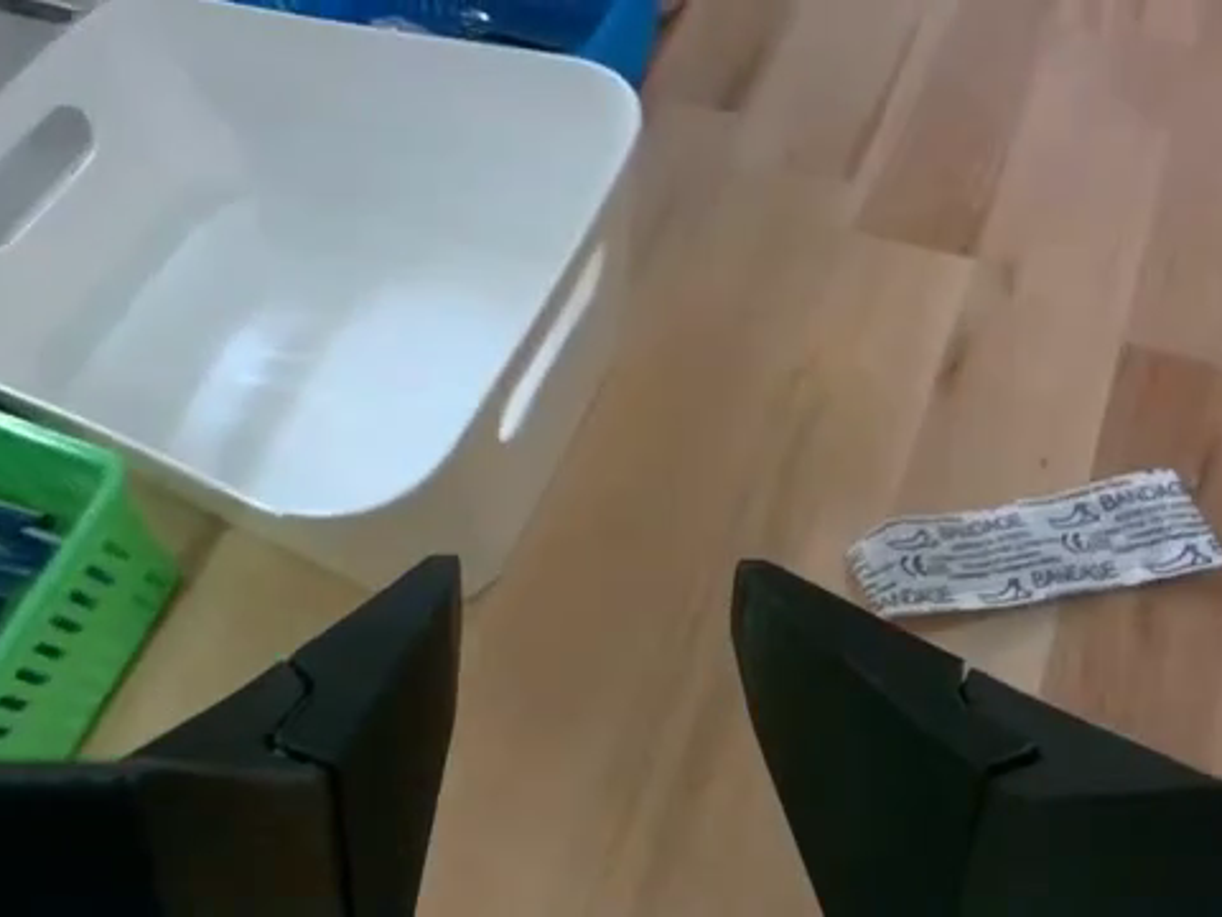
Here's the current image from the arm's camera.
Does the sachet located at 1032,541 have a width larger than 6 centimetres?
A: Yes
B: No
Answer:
B: No
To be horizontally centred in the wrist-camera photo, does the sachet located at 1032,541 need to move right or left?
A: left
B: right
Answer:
A: left
